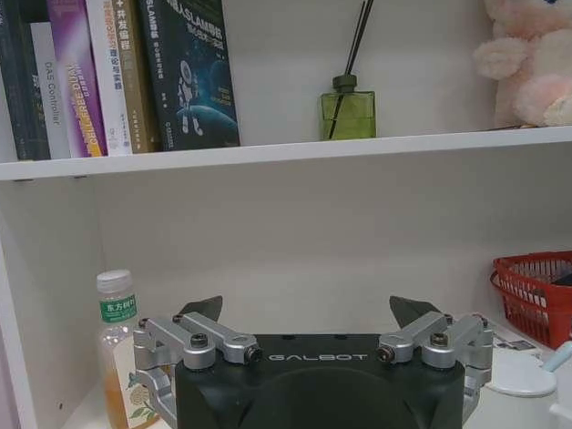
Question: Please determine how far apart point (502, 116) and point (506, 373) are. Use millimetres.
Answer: around 419 millimetres

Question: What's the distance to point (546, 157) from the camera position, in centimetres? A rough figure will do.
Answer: around 68 centimetres

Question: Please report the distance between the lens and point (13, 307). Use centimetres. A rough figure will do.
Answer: around 40 centimetres

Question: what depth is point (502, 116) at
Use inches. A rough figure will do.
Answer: around 23 inches

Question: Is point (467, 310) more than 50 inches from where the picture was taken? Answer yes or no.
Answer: no

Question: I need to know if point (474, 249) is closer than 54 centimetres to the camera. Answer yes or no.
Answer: no

